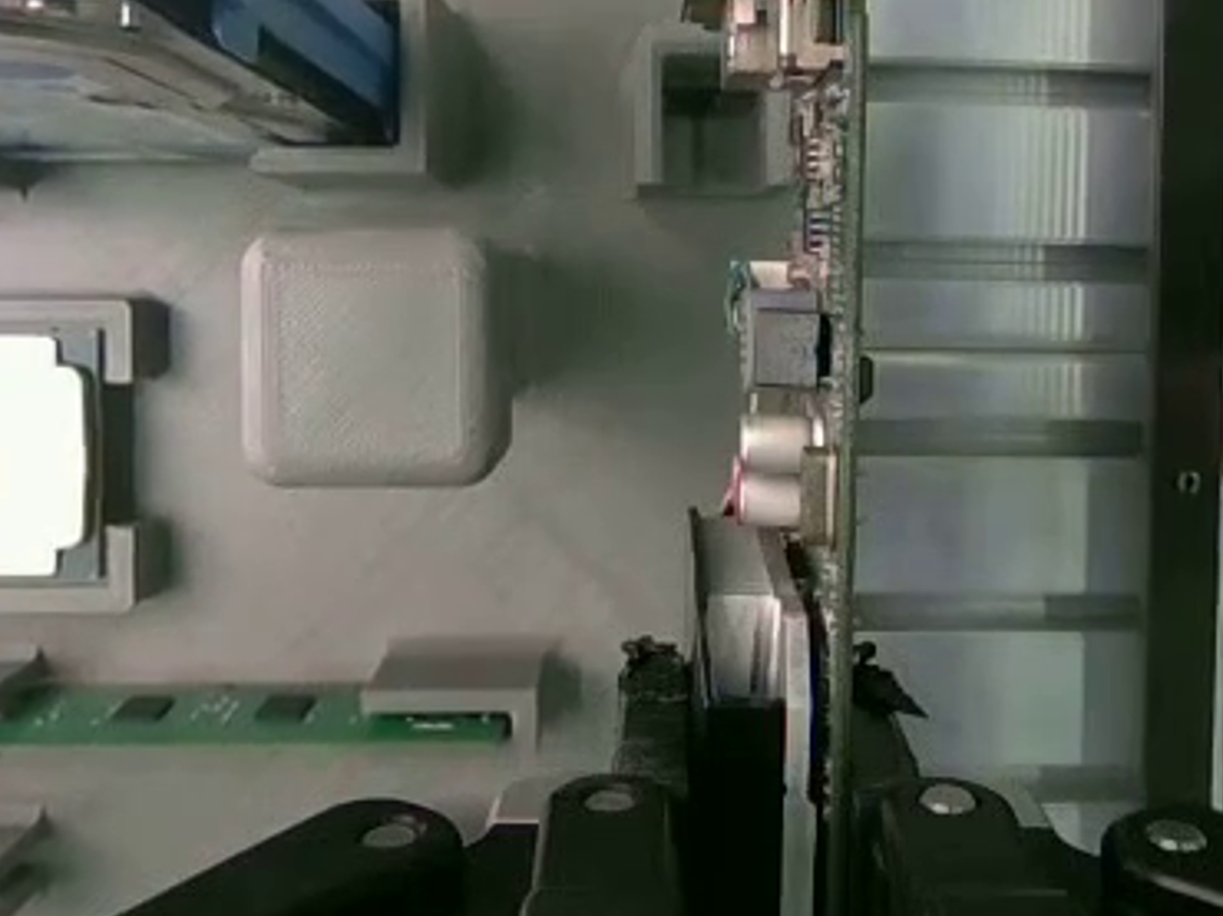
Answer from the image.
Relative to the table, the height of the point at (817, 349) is 0.152 m.
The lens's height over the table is 0.292 m.
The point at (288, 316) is 0.147 m above the table.
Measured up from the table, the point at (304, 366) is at 0.148 m.
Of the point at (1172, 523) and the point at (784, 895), the point at (784, 895) is higher.
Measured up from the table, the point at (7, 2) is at 0.156 m.
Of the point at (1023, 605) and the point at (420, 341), the point at (1023, 605) is lower.
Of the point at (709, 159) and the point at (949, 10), the point at (709, 159) is higher.
